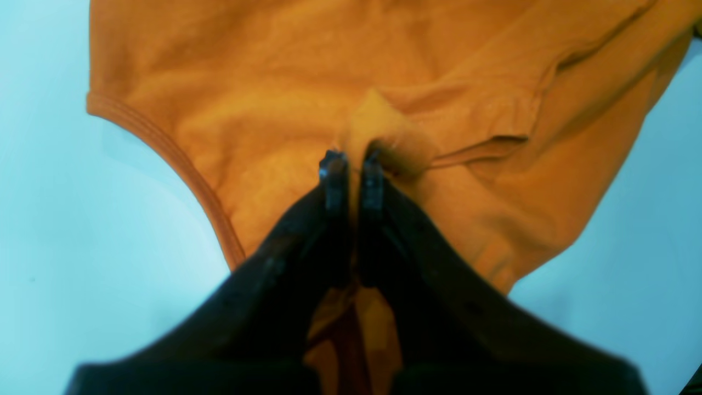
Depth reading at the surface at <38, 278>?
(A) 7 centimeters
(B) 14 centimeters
(B) 14 centimeters

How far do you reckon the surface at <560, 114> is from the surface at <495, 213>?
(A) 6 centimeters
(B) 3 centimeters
(A) 6 centimeters

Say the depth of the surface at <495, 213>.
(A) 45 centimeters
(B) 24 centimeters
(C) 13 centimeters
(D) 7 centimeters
(C) 13 centimeters

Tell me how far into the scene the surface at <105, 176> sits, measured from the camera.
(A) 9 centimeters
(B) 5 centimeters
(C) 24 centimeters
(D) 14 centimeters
(D) 14 centimeters

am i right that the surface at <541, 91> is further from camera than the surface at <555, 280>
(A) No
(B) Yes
(A) No

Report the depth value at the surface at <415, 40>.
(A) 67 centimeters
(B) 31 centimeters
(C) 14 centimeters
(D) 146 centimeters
(C) 14 centimeters

